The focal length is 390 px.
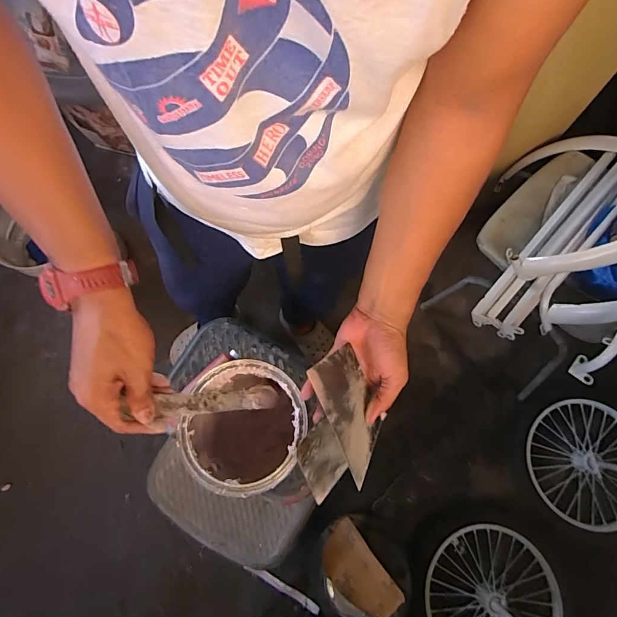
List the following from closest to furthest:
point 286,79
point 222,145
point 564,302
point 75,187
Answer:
1. point 286,79
2. point 222,145
3. point 75,187
4. point 564,302

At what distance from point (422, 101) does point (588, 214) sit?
0.889 metres

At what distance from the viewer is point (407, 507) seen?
1.172m

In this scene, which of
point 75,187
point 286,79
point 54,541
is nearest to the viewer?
point 286,79

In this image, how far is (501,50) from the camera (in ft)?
0.847

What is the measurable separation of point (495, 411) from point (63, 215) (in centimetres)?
129.7

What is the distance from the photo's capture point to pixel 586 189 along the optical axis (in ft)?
3.282

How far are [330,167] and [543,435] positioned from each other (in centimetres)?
121.2

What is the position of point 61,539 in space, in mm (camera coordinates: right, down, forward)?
(-708, 661, 1140)

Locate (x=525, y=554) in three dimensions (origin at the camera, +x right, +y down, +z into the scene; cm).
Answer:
(59.9, 67.8, 107.9)

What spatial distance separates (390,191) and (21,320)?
1.552 metres

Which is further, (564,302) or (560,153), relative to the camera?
(560,153)

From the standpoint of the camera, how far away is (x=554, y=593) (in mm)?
1054

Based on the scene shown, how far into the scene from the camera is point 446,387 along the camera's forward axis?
1320 mm

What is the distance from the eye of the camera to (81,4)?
0.655 ft

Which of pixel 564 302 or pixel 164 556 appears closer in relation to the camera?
pixel 564 302

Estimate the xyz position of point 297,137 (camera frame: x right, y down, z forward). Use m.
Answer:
(-0.009, -0.139, 0.308)

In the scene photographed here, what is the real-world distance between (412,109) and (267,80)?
0.522ft

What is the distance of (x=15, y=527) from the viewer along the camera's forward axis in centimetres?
115.9

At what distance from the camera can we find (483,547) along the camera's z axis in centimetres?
109.8

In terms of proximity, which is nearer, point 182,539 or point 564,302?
point 564,302

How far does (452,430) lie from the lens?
1.260m

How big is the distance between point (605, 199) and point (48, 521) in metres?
1.795
